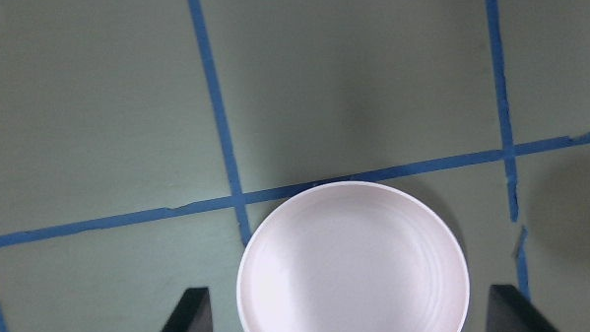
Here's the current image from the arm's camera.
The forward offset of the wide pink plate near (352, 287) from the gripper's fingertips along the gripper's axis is 0.24 m.
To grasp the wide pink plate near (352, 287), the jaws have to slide right.
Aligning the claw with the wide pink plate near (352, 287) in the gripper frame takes 0.02 m to the right and 0.10 m down.
